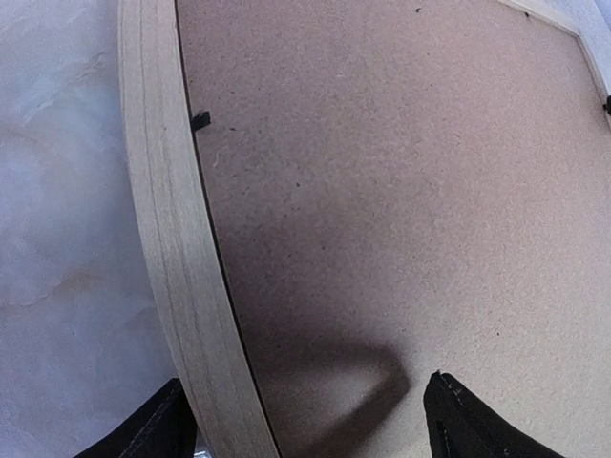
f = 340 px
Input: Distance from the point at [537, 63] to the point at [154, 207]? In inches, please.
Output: About 8.8 inches
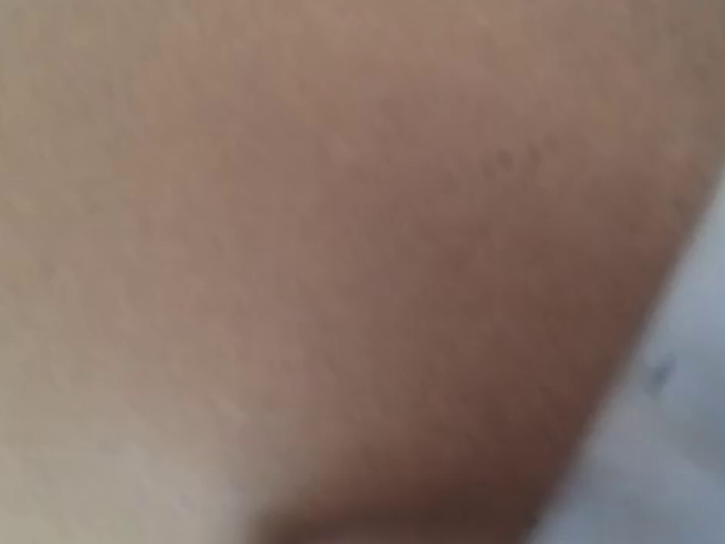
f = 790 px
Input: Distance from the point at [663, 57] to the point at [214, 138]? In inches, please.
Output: About 2.3 inches
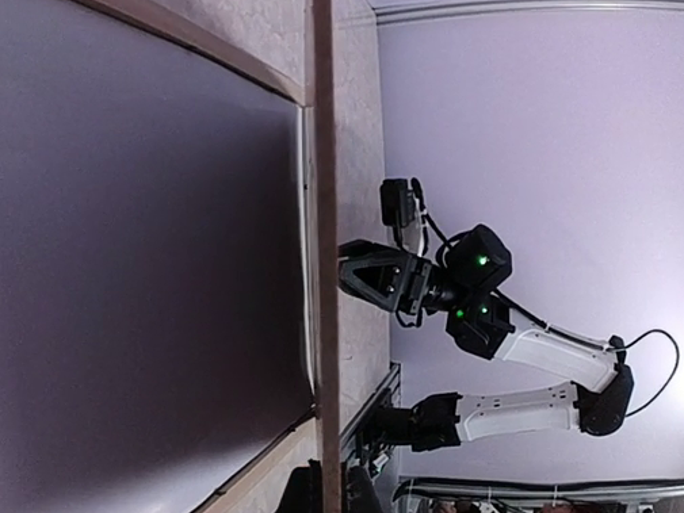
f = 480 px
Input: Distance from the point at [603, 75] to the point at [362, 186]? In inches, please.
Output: About 21.9 inches
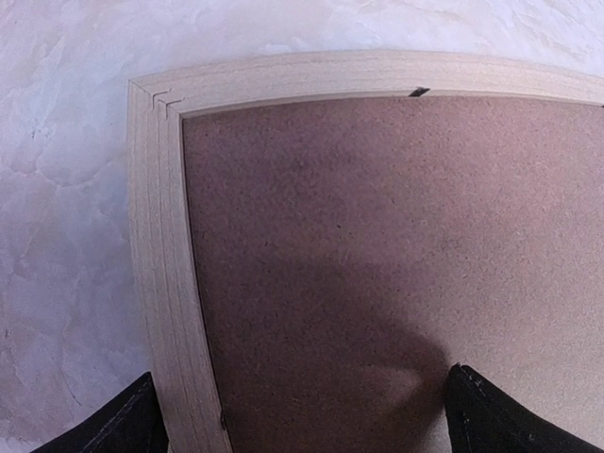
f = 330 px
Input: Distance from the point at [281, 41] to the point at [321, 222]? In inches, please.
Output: About 3.3 inches
